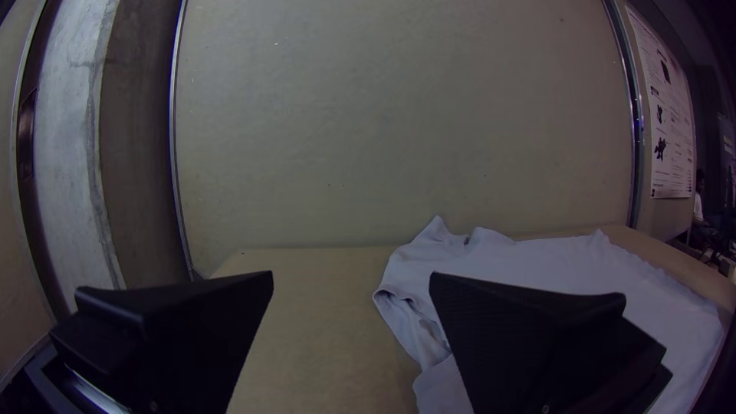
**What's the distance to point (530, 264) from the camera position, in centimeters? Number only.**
40.4

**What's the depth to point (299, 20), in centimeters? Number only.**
47.5

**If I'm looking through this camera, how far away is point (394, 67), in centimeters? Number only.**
51.1

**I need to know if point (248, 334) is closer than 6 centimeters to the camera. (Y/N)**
N

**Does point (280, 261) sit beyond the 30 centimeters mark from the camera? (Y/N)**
Y

